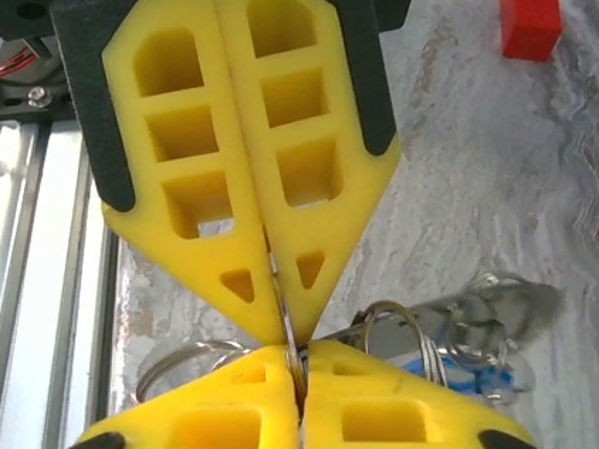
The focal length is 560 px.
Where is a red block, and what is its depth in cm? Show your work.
Location: (528, 4)
Edges: (501, 13), (559, 13)
Size in the image = 559 − 501 = 58 px
Actual size ≈ 3.6 cm
Distance from the camera = focal length × actual size / size in the image = 560 × 3.6 / 58 = 34.8 cm
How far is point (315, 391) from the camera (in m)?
0.073
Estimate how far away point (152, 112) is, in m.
0.090
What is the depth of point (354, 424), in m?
0.072
